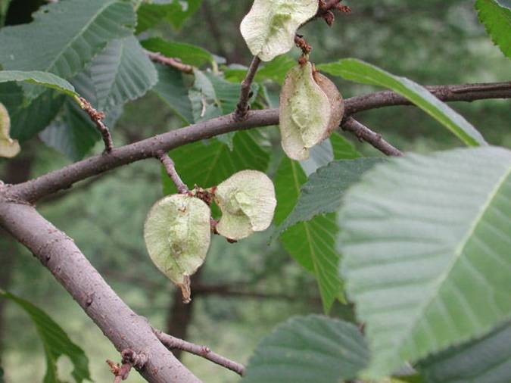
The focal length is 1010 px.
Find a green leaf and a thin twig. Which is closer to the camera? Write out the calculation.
Green leaf: at (409, 93), depth ≈ 20.6 cm
Thin twig: at (199, 352), depth ≈ 24.7 cm
Depths: 20.6 < 24.7
Closer: green leaf
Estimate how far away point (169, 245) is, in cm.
23.7
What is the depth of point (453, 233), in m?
0.175
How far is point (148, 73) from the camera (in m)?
0.334
